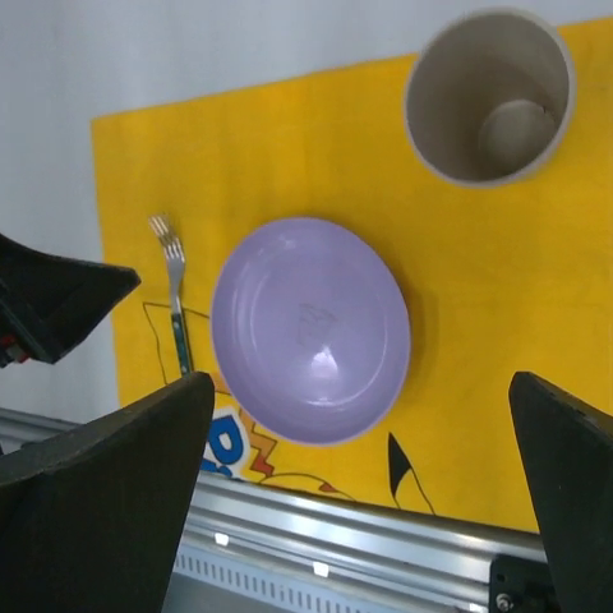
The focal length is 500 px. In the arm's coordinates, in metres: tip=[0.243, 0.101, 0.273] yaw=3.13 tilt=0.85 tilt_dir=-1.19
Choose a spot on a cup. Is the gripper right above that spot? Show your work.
Cup: pixel (491, 86)
Spot straight below the gripper: (499, 305)
Gap right in the picture ≈ -0.003 m
Gap up in the picture ≈ 0.151 m
Picture right, in the arm's axes = (cos(yaw), sin(yaw)) = (cos(3.13), sin(3.13)) = (-1.000, 0.012)
Picture up, in the arm's axes = (-sin(yaw), cos(yaw)) = (-0.012, -1.000)
Move = gap right * picture right + gap up * picture up = -0.003 * (-1.000, 0.012) + 0.151 * (-0.012, -1.000) = (0.001, -0.151) m
Target = tip + move = (0.243, 0.101) + (0.001, -0.151) = (0.244, -0.050) m
Length of the move = sqrt(0.001^2 + (-0.151)^2) = 0.151 m
Lined up (within 0.02 m)? 0.151 >= 0.02, so no
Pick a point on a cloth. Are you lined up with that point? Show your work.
Cloth: pixel (547, 275)
Spot straight below the gripper: (499, 305)
Gap right in the picture ≈ 0.035 m
Gap up in the picture ≈ 0.025 m
Picture right, in the arm's axes = (cos(yaw), sin(yaw)) = (cos(3.13), sin(3.13)) = (-1.000, 0.012)
Picture up, in the arm's axes = (-sin(yaw), cos(yaw)) = (-0.012, -1.000)
Move = gap right * picture right + gap up * picture up = 0.035 * (-1.000, 0.012) + 0.025 * (-0.012, -1.000) = (-0.035, -0.025) m
Target = tip + move = (0.243, 0.101) + (-0.035, -0.025) = (0.208, 0.076) m
Length of the move = sqrt((-0.035)^2 + (-0.025)^2) = 0.043 m
Lined up (within 0.02 m)? 0.043 >= 0.02, so no
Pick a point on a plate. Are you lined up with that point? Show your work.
Plate: pixel (312, 322)
Spot straight below the gripper: (499, 305)
Gap right in the picture ≈ -0.166 m
Gap up in the picture ≈ -0.022 m
Picture right, in the arm's axes = (cos(yaw), sin(yaw)) = (cos(3.13), sin(3.13)) = (-1.000, 0.012)
Picture up, in the arm's axes = (-sin(yaw), cos(yaw)) = (-0.012, -1.000)
Move = gap right * picture right + gap up * picture up = -0.166 * (-1.000, 0.012) + (-0.022) * (-0.012, -1.000) = (0.166, 0.020) m
Target = tip + move = (0.243, 0.101) + (0.166, 0.020) = (0.409, 0.121) m
Length of the move = sqrt(0.166^2 + 0.020^2) = 0.167 m
Lined up (within 0.02 m)? 0.167 >= 0.02, so no
